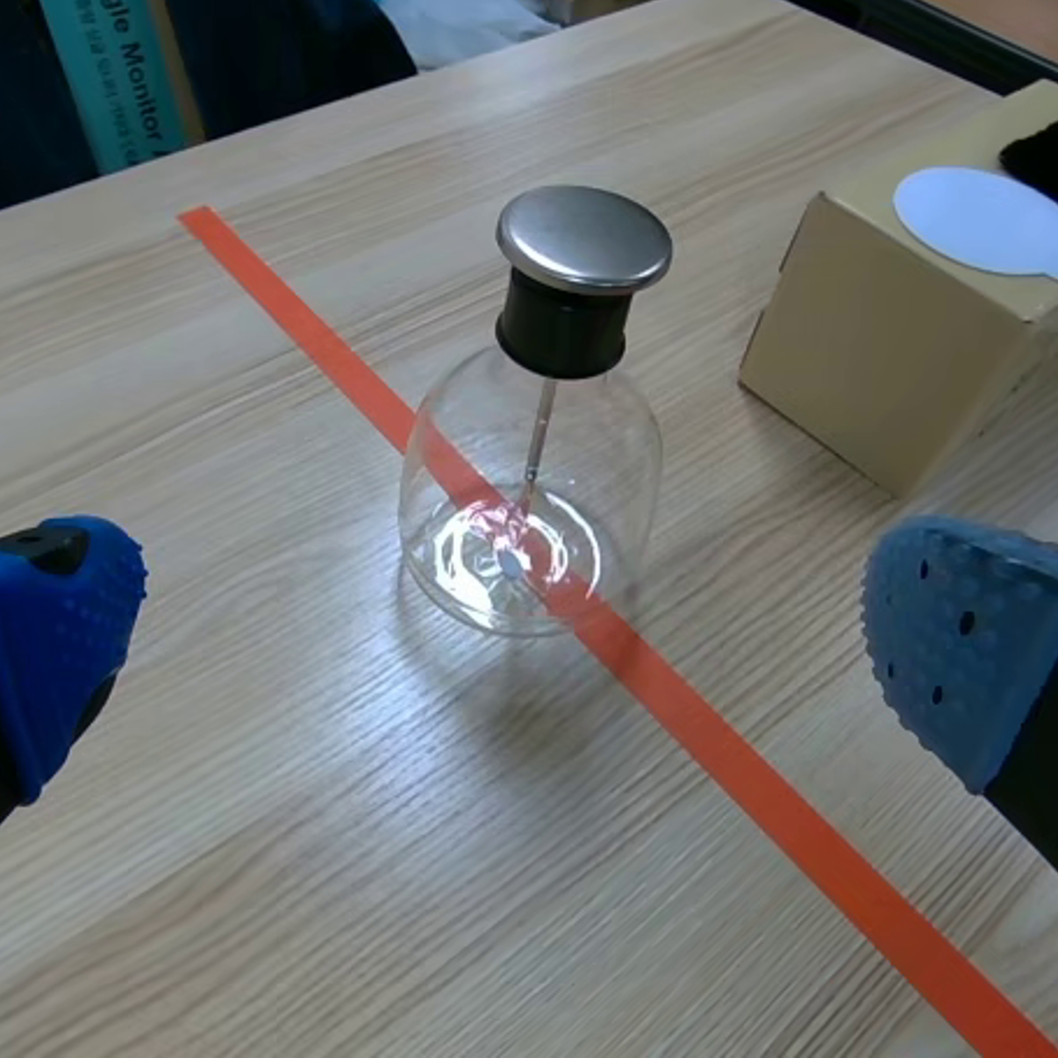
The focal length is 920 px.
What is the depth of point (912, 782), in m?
0.317
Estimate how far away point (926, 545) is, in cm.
9.5
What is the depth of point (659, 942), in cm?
28.2
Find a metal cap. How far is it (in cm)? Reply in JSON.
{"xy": [577, 238], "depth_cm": 25.1}
